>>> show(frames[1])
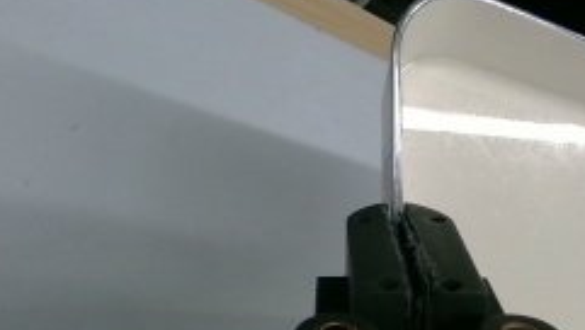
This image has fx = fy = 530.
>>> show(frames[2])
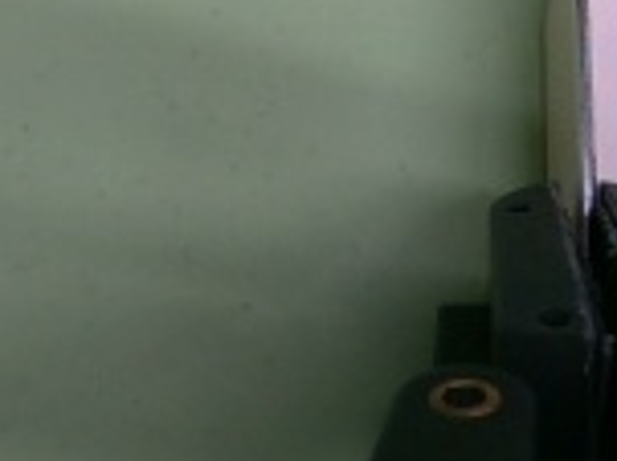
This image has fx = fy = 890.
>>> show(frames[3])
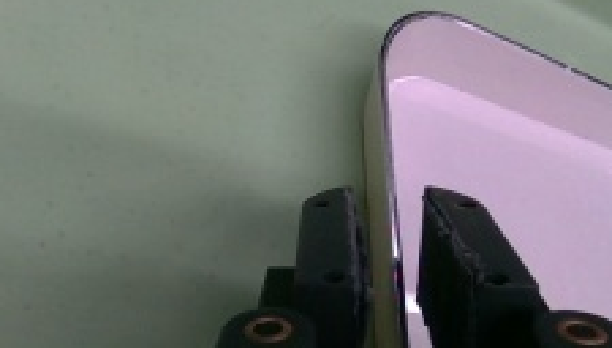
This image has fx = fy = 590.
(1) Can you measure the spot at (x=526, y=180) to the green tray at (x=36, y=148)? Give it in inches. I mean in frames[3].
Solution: The distance is about 5.2 in.
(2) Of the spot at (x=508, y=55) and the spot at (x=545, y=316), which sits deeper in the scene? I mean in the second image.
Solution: The spot at (x=508, y=55) is the farther one.
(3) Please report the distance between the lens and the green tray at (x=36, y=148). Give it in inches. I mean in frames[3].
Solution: About 4.4 in.
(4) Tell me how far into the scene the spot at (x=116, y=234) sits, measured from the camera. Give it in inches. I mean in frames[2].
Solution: 4.0 in, roughly.
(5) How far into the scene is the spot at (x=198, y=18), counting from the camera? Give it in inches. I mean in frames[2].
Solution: 4.5 in or so.
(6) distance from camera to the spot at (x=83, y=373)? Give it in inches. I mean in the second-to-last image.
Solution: Approximately 3.8 in.
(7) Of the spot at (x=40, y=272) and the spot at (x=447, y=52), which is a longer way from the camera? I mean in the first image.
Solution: I think the spot at (x=40, y=272).
